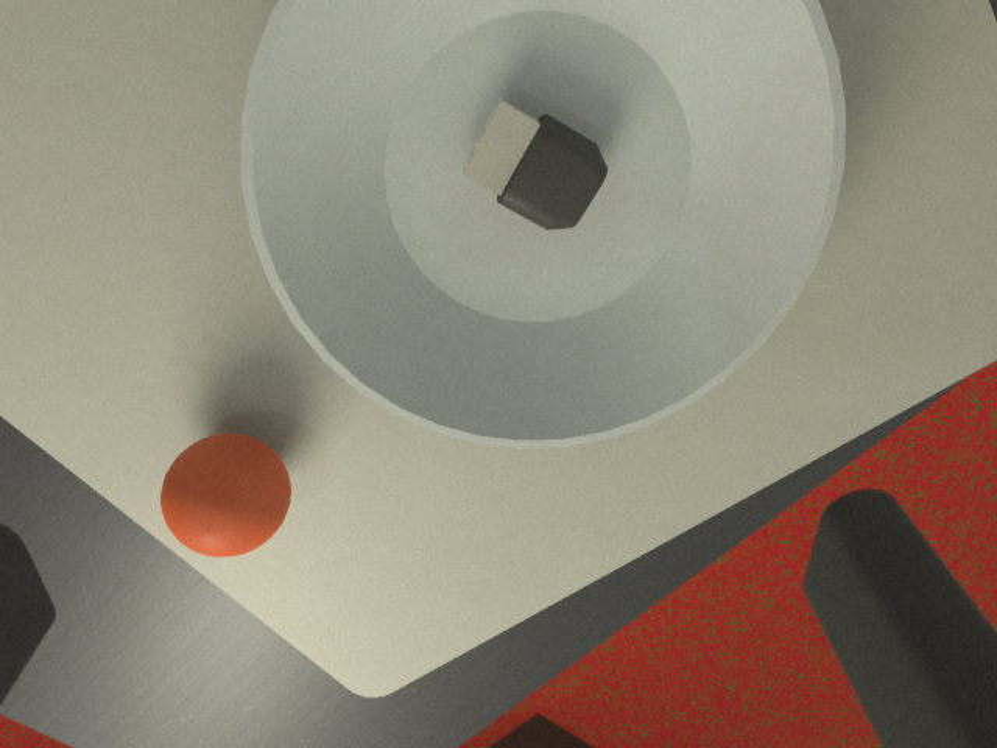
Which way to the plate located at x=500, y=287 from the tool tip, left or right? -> right
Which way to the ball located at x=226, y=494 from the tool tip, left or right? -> left
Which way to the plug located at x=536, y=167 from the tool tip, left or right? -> right
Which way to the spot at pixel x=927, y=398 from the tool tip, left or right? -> right
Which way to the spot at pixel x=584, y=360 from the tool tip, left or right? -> right
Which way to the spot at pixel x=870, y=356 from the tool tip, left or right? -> right
